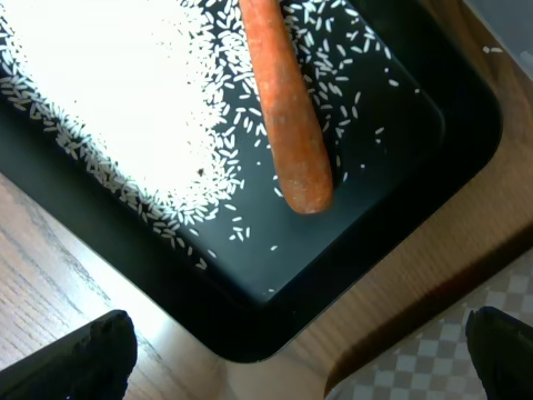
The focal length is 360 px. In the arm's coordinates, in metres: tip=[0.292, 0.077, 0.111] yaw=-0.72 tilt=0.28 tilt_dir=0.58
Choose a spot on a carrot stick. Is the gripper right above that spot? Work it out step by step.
Carrot stick: at (302, 166)
Spot straight below the gripper: (282, 220)
Error right in the image ≈ 0.009 m
Error up in the image ≈ 0.033 m
Image right, in the arm's axes = (cos(yaw), sin(yaw)) = (cos(-0.72), sin(-0.72)) = (0.752, -0.659)
Image up, in the arm's axes = (-sin(yaw), cos(yaw)) = (0.659, 0.752)
Move = error right * image right + error up * image up = 0.009 * (0.752, -0.659) + 0.033 * (0.659, 0.752) = (0.029, 0.019) m
Target = tip + move = (0.292, 0.077) + (0.029, 0.019) = (0.321, 0.096) m
Distance to move = sqrt(0.029^2 + 0.019^2) = 0.035 m
Lined up (within 0.02 m)? 0.035 >= 0.02, so no
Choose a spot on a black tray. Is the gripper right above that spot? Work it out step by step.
Black tray: at (221, 300)
Spot straight below the gripper: (282, 220)
Error right in the image ≈ -0.037 m
Error up in the image ≈ -0.049 m
Image right, in the arm's axes = (cos(yaw), sin(yaw)) = (cos(-0.72), sin(-0.72)) = (0.752, -0.659)
Image up, in the arm's axes = (-sin(yaw), cos(yaw)) = (0.659, 0.752)
Move = error right * image right + error up * image up = -0.037 * (0.752, -0.659) + (-0.049) * (0.659, 0.752) = (-0.060, -0.012) m
Target = tip + move = (0.292, 0.077) + (-0.060, -0.012) = (0.232, 0.065) m
Distance to move = sqrt((-0.060)^2 + (-0.012)^2) = 0.061 m
Lined up (within 0.02 m)? 0.061 >= 0.02, so no
